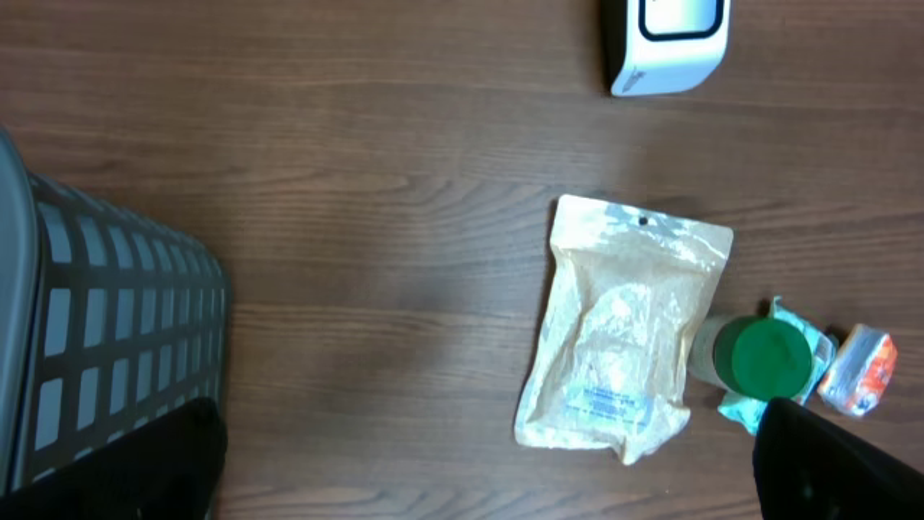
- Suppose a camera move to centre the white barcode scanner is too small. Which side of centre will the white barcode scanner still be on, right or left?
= right
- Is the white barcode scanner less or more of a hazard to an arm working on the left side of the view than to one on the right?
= less
